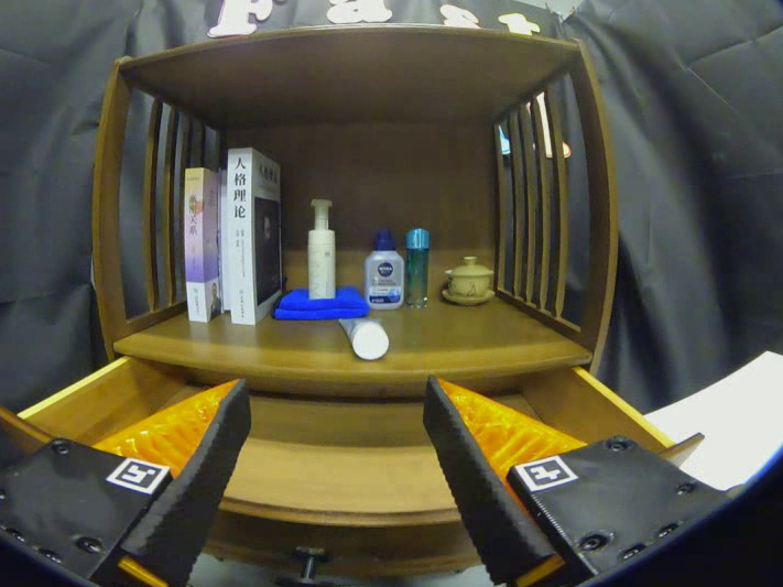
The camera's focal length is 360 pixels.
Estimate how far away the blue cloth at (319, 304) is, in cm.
51.4
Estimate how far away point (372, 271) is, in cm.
54.6
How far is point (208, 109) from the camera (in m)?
0.52
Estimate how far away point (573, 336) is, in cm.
33.6
